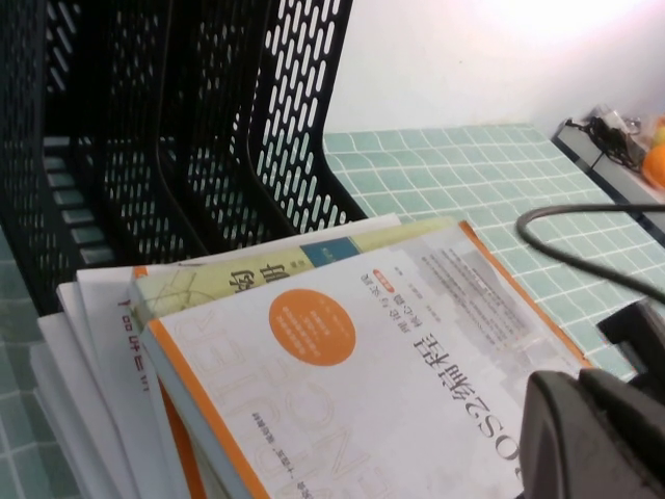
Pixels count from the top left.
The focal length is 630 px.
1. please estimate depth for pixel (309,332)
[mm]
approx. 354 millimeters
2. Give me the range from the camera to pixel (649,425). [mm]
approx. 92 millimeters
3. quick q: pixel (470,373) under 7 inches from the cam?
nope
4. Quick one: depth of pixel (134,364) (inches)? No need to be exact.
approx. 14 inches
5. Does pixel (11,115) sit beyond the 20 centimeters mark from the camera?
yep
